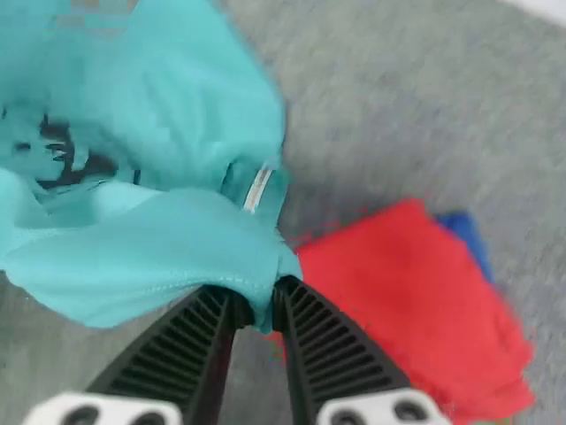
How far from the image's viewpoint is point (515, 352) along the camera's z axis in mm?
283

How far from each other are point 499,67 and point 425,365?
1.029 feet

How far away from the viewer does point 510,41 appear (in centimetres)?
41.8

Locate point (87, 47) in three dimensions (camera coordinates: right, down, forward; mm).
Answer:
(-154, -124, 301)

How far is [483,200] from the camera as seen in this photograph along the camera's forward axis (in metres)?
0.38

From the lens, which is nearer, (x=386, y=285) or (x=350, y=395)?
(x=350, y=395)

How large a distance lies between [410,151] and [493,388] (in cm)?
20.3

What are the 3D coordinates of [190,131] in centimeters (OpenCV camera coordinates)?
(-7.4, -6.0, 29.4)

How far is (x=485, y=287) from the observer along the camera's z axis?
0.30 m

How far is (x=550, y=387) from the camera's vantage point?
0.37 meters

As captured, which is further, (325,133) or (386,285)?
(325,133)

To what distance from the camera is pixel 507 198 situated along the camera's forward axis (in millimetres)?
386

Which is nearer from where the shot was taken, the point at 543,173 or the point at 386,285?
the point at 386,285

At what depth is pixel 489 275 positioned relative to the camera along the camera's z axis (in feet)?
1.07

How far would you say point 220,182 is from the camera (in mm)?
289

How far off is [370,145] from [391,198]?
0.05 meters

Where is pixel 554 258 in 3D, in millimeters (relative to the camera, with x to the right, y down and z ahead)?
(254, 44, 388)

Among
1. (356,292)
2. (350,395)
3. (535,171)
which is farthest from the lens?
(535,171)

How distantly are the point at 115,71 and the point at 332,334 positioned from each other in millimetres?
281

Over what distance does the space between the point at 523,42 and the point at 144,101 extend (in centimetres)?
38.7

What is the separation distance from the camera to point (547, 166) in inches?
15.88

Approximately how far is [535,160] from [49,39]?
1.453 ft

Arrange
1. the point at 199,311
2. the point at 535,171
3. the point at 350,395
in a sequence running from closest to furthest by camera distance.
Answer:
1. the point at 350,395
2. the point at 199,311
3. the point at 535,171
